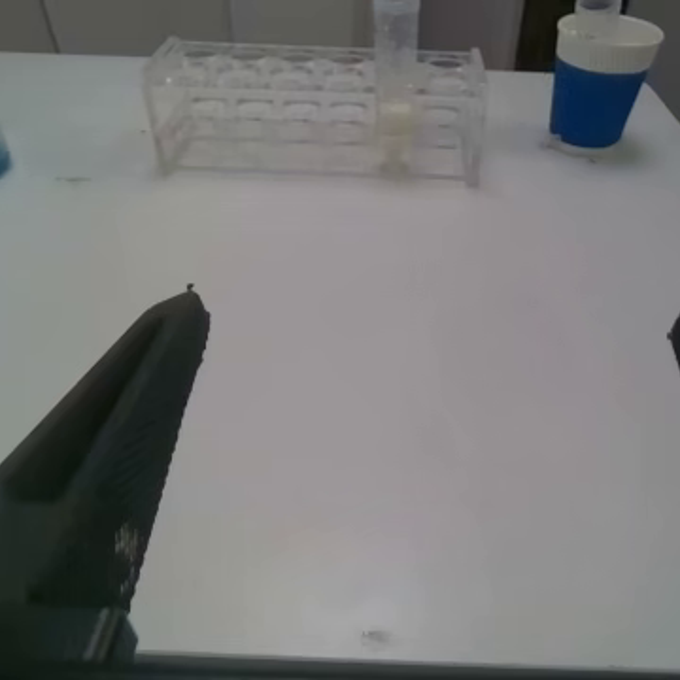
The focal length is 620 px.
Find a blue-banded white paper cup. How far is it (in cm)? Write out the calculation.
Location: (605, 55)
Opposite edges: (554, 80), (638, 89)
Apparent size = √((638 - 554)² + (89 - 80)²) = 84 px
True size ≈ 6.3 cm
Distance = focal length · true size / apparent size = 620 · 6.3 / 84 = 46.5 cm
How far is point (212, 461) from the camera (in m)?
0.27
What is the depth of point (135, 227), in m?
0.41
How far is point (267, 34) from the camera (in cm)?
122.0
